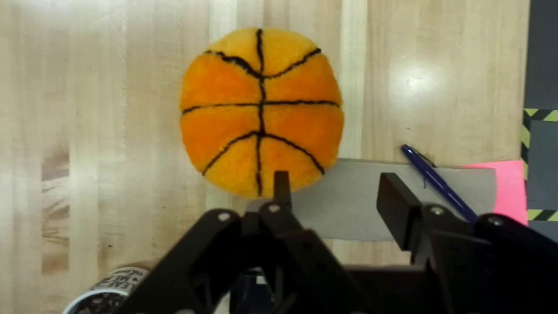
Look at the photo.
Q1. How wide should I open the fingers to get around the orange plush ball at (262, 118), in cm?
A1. 12.1

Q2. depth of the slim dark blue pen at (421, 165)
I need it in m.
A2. 0.318

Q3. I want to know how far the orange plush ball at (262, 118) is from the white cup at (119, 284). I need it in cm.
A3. 19.3

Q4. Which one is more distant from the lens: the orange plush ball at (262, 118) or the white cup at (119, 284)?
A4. white cup

